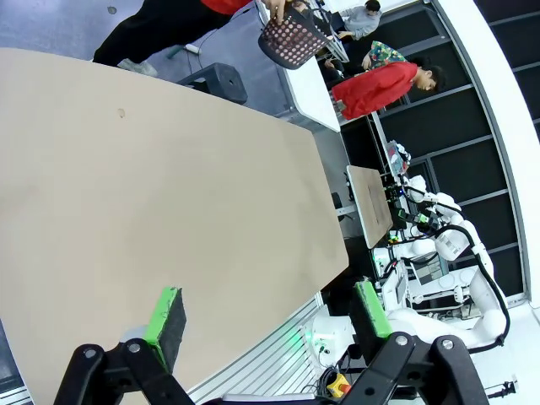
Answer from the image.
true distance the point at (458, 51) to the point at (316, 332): 191.5 inches.
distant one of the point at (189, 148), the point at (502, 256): The point at (502, 256).
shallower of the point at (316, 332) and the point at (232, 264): The point at (232, 264).
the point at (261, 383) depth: 31.6 inches.
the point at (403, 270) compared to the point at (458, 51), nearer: The point at (403, 270).
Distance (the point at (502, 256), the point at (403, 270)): 107.0 inches.
